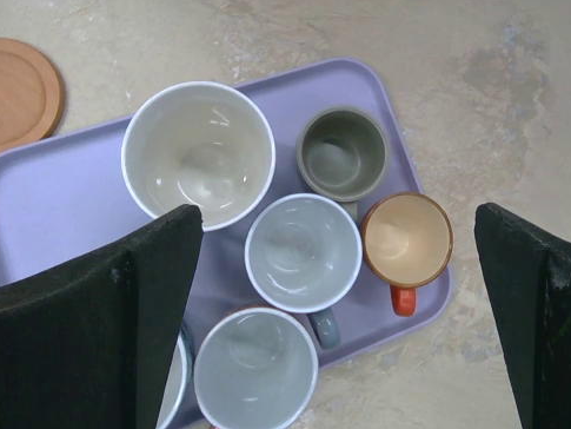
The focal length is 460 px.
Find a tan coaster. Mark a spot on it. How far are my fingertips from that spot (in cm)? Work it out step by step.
Where the fingertips would meet: at (337, 212), depth ≈ 15.0 cm
Tan coaster: at (10, 88), depth ≈ 33.0 cm
Ahead = object depth - fingertip depth = 33.0 - 15.0 = 18.0 cm
Right of the fingertips ≈ -23.8 cm
Down from the fingertips ≈ -6.9 cm
Total distance = √(ahead² + right² + down²) = √(18.0² + (-23.8)² + (-6.9)²) = 30.6 cm
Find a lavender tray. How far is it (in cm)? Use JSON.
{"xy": [52, 200], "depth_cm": 32.7}
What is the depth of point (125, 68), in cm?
35.4
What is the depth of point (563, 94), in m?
0.425
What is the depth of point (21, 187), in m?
0.324
